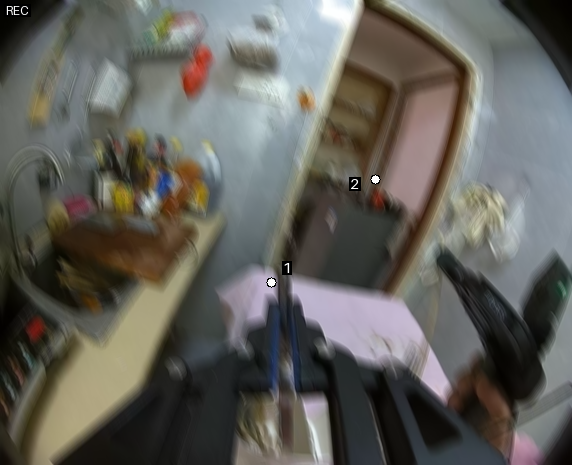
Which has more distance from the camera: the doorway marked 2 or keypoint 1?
doorway marked 2

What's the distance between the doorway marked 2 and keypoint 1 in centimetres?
177.9

